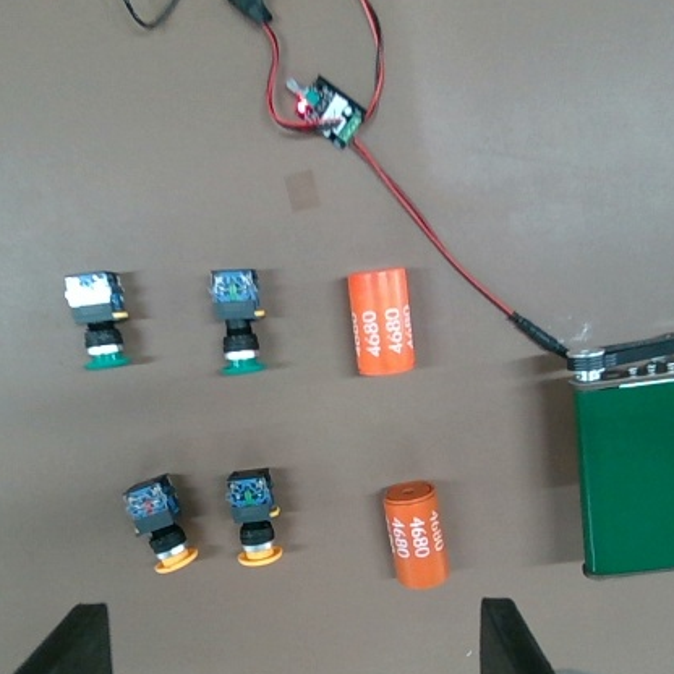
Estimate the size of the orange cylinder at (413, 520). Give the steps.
Physical span ≈ 8.6 cm
Endpoints: (407, 483), (425, 587)
Span in pixels = sqrt((425 - 407)^2 + (587 - 483)^2) = 106 px
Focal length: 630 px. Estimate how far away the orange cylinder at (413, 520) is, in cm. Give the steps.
Distance from the camera = focal length * physical span / span in pixels = 630 * 8.6 / 106 = 51.1 cm
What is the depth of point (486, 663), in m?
0.144
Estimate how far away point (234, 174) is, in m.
0.507
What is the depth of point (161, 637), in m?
0.581
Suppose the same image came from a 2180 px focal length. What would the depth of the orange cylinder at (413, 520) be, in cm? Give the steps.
Distance from the camera = focal length * physical span / span in pixels = 2180 * 8.6 / 106 = 176.9 cm
